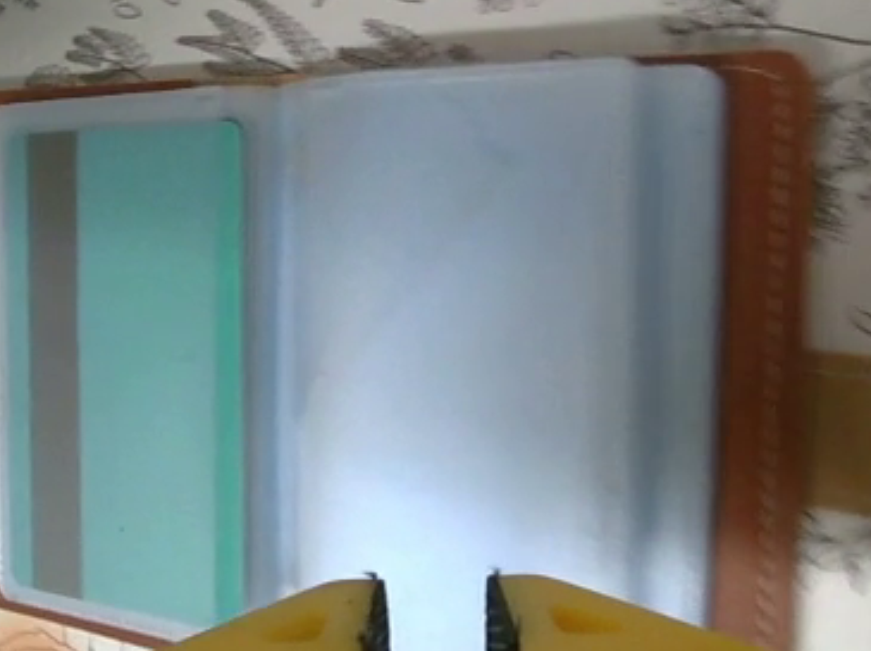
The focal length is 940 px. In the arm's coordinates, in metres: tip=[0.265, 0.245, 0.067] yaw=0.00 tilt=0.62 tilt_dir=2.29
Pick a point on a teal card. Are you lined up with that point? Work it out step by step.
Teal card: pixel (137, 373)
Where the gripper would land if lowered straight down: (568, 511)
Offset right in the picture ≈ -0.077 m
Offset up in the picture ≈ 0.018 m
Picture right, in the arm's axes = (cos(yaw), sin(yaw)) = (cos(0.00), sin(0.00)) = (1.000, 0.000)
Picture up, in the arm's axes = (-sin(yaw), cos(yaw)) = (0.000, 1.000)
Move = offset right * picture right + offset up * picture up = -0.077 * (1.000, 0.000) + 0.018 * (0.000, 1.000) = (-0.077, 0.018) m
Goal = tip + move = (0.265, 0.245) + (-0.077, 0.018) = (0.188, 0.263) m
Distance to move = sqrt((-0.077)^2 + 0.018^2) = 0.079 m
Lined up (within 0.02 m)? 0.079 >= 0.02, so no
